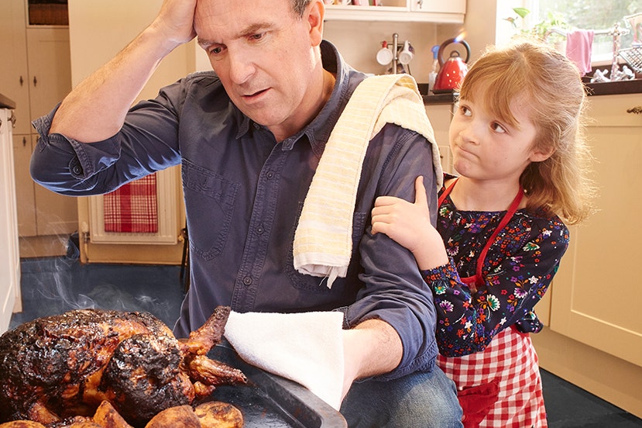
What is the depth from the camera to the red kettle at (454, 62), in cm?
345.1
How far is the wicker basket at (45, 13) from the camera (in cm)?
490.6
